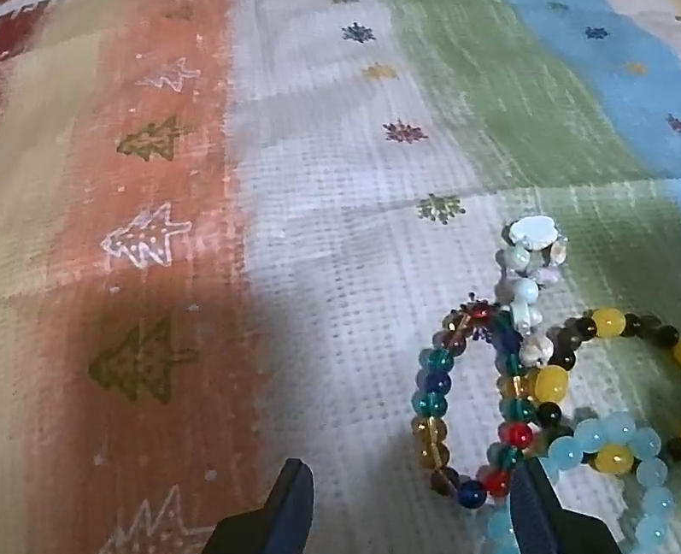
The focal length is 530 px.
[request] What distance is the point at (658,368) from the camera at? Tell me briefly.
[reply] About 18.6 cm from the camera.
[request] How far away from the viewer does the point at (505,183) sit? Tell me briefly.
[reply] Looks like 24.7 cm.
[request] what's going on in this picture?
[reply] a gripper with dark jaws is over a few beaded bracelets lying on a striped cloth printed with little trees and snowflakes.
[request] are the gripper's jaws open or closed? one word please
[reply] open
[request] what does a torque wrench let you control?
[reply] how tightly a bolt or nut is turned
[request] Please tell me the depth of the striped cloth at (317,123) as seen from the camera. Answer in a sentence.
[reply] It's about 27.3 cm away.
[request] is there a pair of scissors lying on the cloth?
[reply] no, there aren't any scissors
